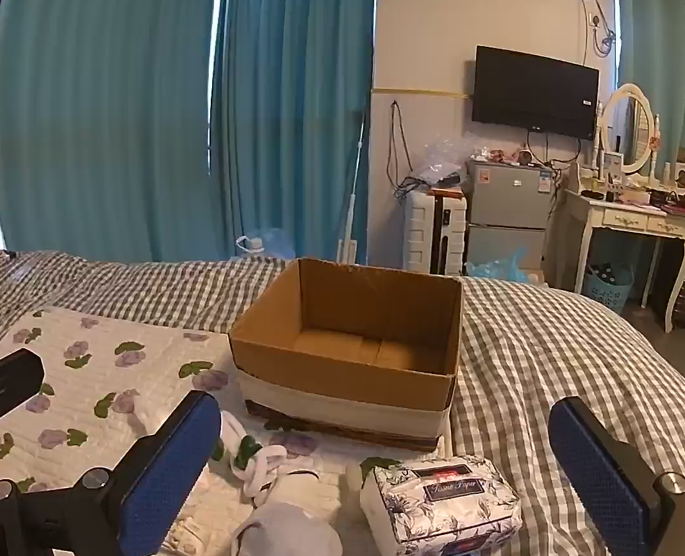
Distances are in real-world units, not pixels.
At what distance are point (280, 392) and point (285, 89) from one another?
214.0 centimetres

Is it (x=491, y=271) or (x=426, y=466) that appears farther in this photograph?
(x=491, y=271)

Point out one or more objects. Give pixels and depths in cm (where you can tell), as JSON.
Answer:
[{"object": "dressing table", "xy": [637, 223], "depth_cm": 158.8}, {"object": "small fridge", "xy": [509, 217], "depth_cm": 177.1}, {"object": "floral tissue pack", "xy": [441, 512], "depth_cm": 24.2}, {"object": "open cardboard box", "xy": [348, 358]}, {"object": "grey roll", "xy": [288, 544], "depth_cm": 22.9}, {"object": "grey checked bedspread", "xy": [566, 364], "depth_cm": 44.0}]

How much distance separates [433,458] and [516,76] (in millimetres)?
2066

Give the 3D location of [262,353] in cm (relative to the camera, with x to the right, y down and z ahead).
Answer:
(-7.7, 7.1, 36.7)

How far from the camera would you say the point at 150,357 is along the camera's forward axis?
0.505 metres

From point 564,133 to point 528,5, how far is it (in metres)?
0.798

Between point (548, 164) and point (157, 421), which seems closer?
point (157, 421)

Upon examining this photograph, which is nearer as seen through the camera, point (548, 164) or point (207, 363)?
point (207, 363)

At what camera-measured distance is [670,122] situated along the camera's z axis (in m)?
1.631

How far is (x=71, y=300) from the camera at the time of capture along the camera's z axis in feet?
2.155

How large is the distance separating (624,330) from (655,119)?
2.033 metres

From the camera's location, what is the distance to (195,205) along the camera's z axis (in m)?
2.104

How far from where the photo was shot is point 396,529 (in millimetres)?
230

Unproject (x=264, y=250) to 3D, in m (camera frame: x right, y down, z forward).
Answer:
(-0.360, -0.127, 1.794)

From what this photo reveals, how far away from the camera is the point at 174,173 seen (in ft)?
6.082

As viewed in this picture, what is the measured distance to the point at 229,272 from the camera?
73.0 centimetres

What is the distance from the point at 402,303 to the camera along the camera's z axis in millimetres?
511
